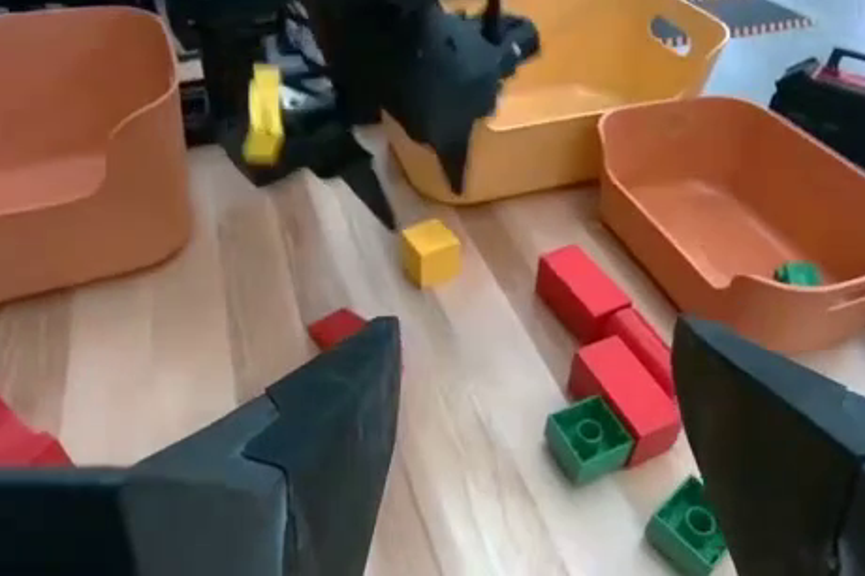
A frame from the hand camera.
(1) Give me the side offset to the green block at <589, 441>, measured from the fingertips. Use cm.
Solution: 4.5 cm to the right
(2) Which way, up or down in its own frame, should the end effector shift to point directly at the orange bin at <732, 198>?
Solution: Down
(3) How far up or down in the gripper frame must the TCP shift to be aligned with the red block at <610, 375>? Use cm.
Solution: 12.7 cm down
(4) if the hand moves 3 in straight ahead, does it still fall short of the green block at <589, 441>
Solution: Yes
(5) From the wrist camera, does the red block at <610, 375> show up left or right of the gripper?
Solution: Right
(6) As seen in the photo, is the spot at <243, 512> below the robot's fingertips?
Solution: Yes
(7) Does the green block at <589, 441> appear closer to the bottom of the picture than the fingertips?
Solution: Yes
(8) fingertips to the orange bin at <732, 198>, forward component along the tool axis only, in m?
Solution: 0.383 m
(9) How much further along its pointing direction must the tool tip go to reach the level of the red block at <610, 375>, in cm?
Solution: 18.5 cm
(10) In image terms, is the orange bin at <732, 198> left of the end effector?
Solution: No
